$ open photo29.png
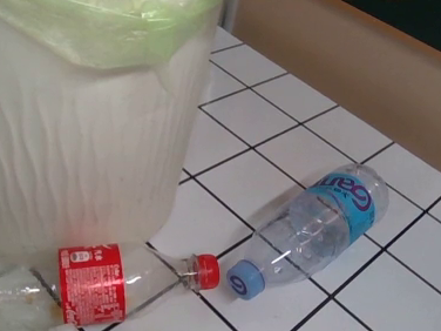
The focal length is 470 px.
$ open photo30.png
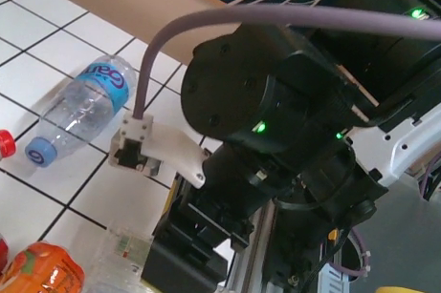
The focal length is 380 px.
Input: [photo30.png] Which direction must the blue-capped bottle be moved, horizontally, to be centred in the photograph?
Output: right
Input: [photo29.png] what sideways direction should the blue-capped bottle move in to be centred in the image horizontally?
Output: left
